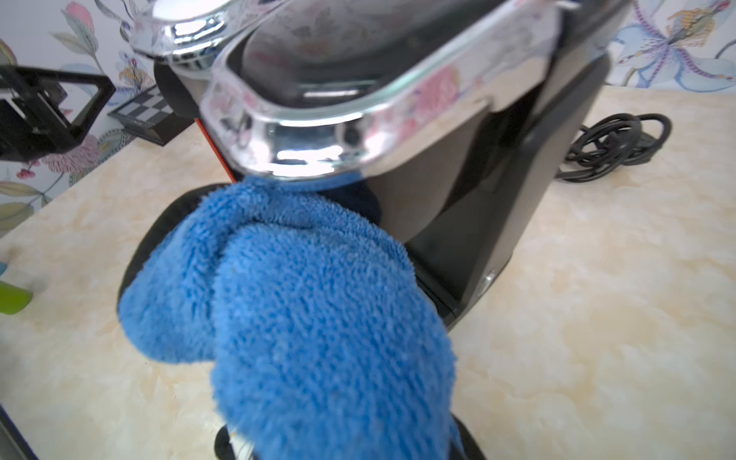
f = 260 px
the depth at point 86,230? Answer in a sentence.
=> From the lens, point 86,230 is about 396 mm away.
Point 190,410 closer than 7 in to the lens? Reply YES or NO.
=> NO
